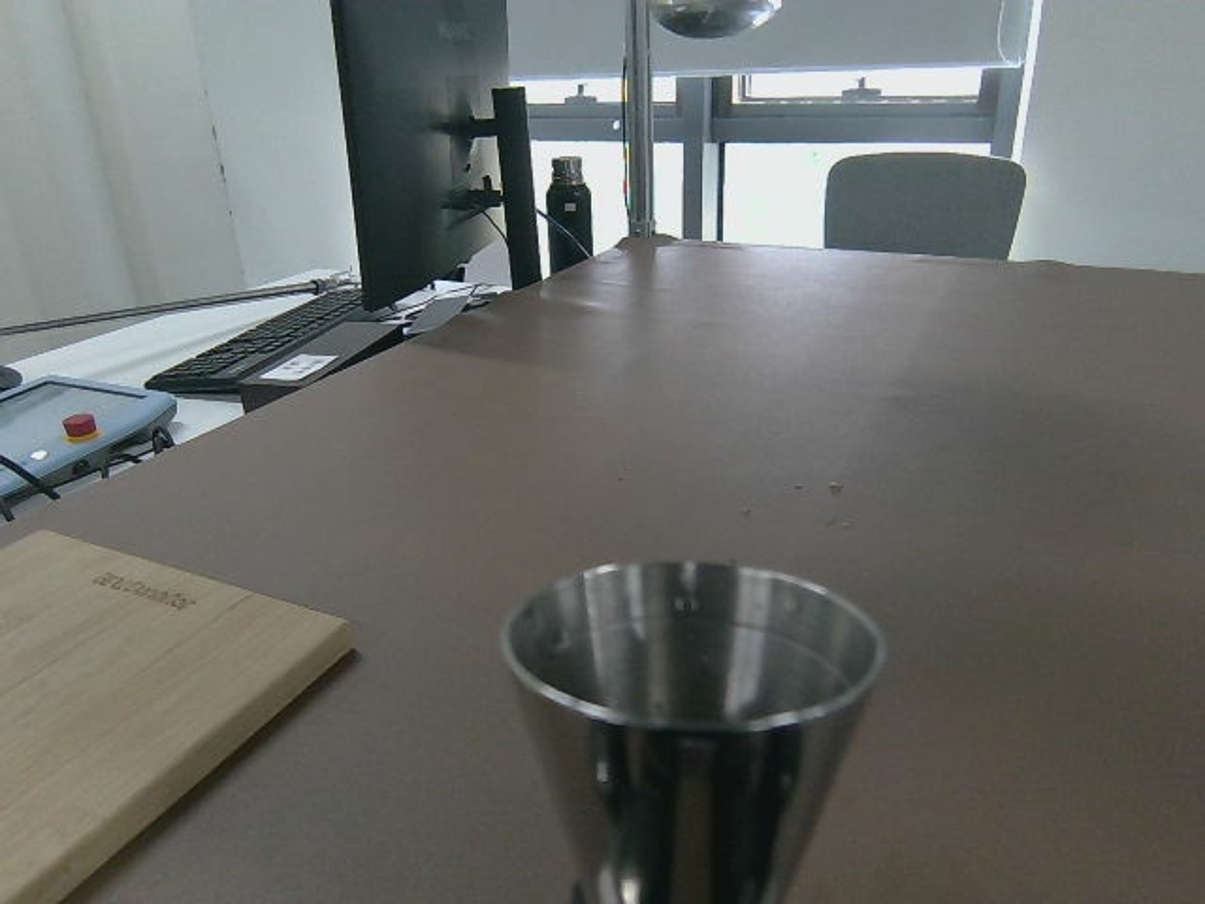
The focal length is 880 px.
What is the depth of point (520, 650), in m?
0.109
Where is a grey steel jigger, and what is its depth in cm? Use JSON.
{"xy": [691, 695], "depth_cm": 12.6}
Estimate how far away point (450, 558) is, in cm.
51.6
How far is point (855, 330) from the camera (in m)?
0.897
